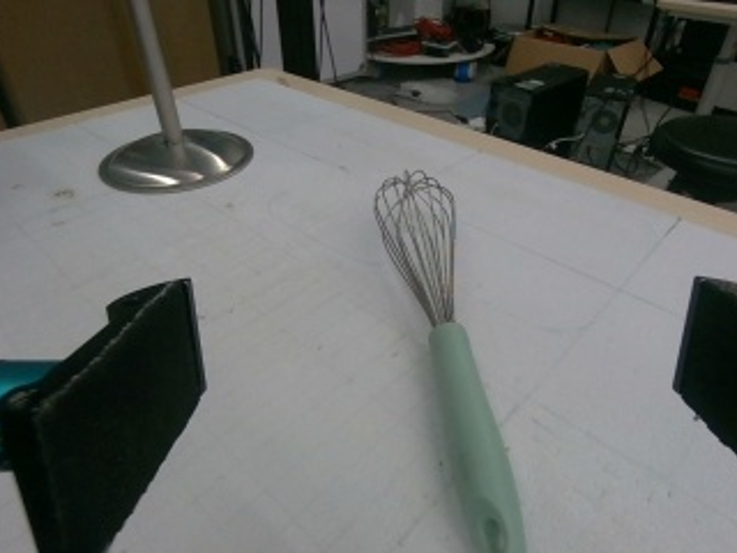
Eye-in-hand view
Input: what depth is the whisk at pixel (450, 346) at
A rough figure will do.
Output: 258 mm.
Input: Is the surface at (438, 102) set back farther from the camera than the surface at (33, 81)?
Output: Yes.
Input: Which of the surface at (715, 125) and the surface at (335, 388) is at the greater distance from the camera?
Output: The surface at (715, 125).
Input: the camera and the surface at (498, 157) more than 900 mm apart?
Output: No.
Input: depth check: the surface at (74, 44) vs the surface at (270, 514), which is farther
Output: The surface at (74, 44).
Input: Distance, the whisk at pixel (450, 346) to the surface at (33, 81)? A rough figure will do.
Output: 1608 mm.
